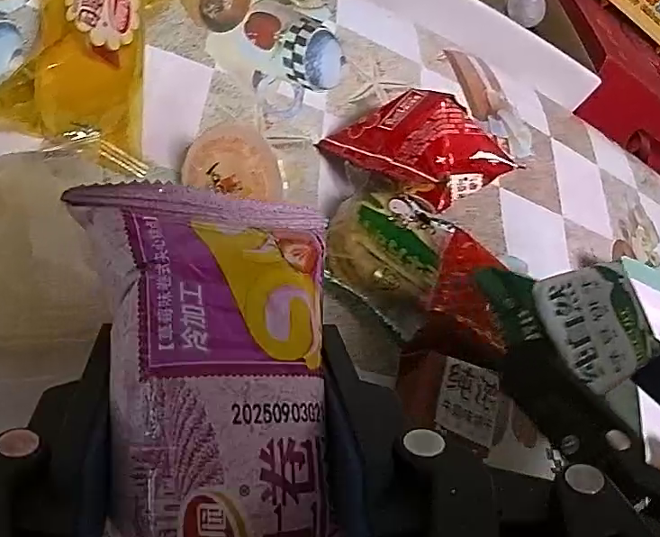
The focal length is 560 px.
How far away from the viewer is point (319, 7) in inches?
11.85

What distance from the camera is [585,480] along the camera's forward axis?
0.08m

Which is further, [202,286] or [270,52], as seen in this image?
[270,52]

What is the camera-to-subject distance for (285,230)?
11.3 cm

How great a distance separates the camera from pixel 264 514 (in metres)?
0.08

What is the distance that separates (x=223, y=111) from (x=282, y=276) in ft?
0.54

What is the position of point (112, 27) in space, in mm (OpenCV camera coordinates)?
(-79, -89, 180)

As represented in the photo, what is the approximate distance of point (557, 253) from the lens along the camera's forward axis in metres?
0.33

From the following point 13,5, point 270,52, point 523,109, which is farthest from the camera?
point 523,109

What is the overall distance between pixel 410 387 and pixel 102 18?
18.5 cm

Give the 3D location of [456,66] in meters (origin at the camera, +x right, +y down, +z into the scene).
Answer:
(0.090, -0.132, 0.351)

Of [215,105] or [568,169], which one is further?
[568,169]

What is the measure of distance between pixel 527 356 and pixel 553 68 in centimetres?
34.6

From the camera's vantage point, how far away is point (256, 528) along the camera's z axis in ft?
0.27

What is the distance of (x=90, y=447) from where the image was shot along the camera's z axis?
0.254 ft

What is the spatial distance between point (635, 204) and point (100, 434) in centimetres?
45.5

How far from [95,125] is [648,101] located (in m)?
0.56

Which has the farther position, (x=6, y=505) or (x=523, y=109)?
(x=523, y=109)

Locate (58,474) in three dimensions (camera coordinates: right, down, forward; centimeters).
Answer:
(-3.8, 3.2, 7.1)

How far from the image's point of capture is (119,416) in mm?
85

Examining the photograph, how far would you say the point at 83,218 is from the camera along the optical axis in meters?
0.10

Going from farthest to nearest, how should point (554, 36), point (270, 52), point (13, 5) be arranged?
point (554, 36)
point (270, 52)
point (13, 5)

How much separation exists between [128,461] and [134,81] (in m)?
0.16
